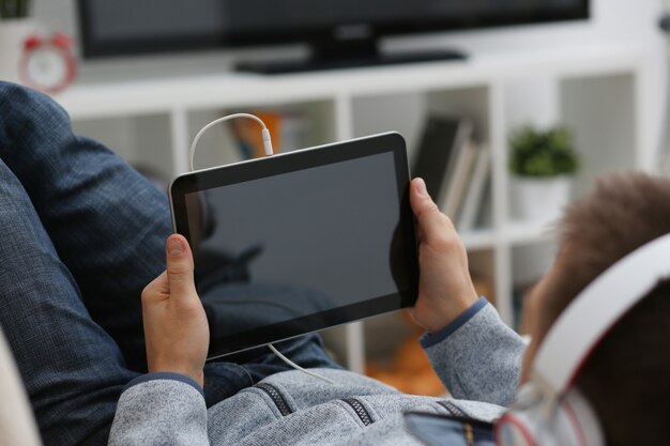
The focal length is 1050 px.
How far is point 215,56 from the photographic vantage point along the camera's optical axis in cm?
258

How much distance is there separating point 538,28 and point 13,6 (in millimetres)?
1394

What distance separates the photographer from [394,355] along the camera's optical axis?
273cm

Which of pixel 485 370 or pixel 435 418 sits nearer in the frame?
pixel 435 418

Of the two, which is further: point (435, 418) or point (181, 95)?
point (181, 95)

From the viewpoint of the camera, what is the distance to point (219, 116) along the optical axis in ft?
8.52

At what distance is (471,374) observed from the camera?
99cm

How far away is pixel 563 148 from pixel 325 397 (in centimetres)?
182

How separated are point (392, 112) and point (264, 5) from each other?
492 mm

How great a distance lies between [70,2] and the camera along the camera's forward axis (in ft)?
7.98

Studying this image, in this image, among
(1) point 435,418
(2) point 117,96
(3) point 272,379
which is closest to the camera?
(1) point 435,418

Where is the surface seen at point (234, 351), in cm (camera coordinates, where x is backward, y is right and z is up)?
(-96, -9, -12)

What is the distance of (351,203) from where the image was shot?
39.8 inches

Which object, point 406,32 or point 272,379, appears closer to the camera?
point 272,379

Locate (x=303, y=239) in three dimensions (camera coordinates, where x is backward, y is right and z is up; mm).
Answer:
(-1014, -31, -16)

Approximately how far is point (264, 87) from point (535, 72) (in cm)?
68

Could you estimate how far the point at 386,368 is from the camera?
8.45ft

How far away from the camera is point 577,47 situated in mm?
2842

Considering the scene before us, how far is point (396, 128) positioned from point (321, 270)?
1.80 metres

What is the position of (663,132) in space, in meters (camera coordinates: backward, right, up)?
(-3.03, 0.95, 0.26)

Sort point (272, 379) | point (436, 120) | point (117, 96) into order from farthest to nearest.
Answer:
point (436, 120) > point (117, 96) > point (272, 379)

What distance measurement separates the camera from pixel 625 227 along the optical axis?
0.63 m
